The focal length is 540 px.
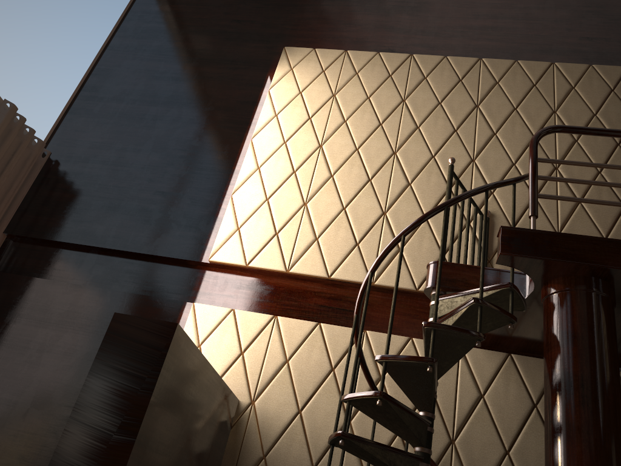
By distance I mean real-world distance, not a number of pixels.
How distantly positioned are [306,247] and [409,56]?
7.12ft

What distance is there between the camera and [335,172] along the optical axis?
4.23 meters

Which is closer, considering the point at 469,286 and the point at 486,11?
the point at 469,286

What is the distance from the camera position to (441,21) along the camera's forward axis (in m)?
5.11

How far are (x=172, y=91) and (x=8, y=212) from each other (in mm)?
1749

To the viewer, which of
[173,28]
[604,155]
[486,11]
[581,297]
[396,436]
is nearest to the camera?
[581,297]

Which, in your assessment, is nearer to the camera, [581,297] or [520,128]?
[581,297]

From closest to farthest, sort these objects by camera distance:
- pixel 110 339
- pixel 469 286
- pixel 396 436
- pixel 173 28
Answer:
pixel 110 339 < pixel 469 286 < pixel 396 436 < pixel 173 28

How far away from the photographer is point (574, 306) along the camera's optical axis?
2.47 meters

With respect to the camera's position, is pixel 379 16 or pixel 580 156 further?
pixel 379 16

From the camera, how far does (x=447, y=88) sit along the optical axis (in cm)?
459

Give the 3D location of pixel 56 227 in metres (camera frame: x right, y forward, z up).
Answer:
(-2.01, 4.26, 0.05)

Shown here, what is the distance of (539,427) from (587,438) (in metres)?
0.98

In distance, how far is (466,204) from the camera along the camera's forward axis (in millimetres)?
3948

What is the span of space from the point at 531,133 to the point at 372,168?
1284 mm

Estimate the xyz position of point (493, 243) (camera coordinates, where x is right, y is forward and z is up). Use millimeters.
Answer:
(1274, 3748, -70)

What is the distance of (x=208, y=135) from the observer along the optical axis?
15.2ft

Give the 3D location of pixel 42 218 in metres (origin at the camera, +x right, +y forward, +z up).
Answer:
(-2.15, 4.32, 0.12)

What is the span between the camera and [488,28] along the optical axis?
499 cm

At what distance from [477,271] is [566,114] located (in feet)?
6.91

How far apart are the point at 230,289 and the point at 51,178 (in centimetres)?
194

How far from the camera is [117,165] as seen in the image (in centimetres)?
454

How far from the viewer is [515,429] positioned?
309 centimetres
